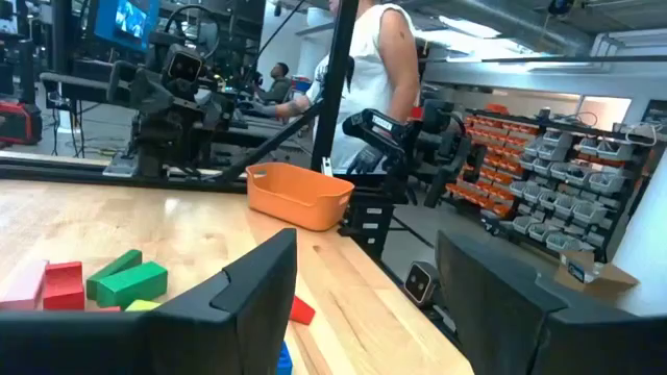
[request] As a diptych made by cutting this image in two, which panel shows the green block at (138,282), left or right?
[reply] Left.
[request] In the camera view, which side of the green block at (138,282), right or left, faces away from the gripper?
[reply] Left.
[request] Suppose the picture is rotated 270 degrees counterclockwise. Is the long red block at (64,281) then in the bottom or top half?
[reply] Top.
